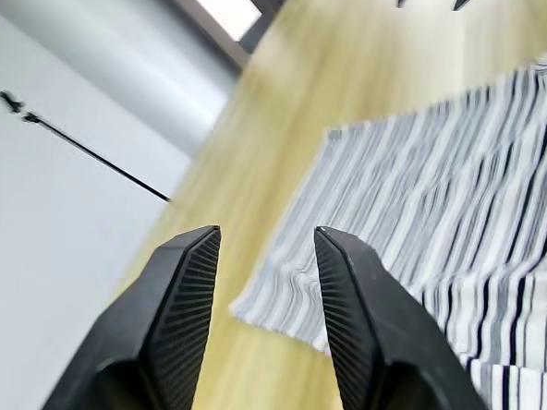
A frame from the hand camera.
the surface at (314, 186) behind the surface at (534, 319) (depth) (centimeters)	22.6
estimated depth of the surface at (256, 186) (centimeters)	50.6
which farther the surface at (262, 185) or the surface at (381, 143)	surface at (262, 185)
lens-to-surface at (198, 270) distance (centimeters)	7.9
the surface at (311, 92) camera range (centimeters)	56.4
